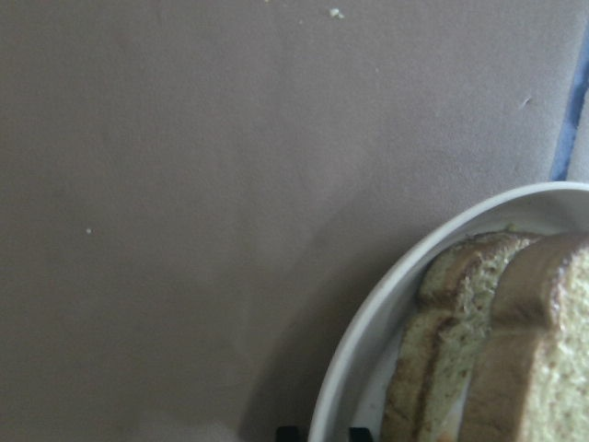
Along the camera's viewing axis, point (332, 158) is 151 millimeters out.
Relative to the camera, point (298, 43) sits at a depth of 144 millimeters.
The estimated depth of point (421, 150) from the camera is 163 millimeters.
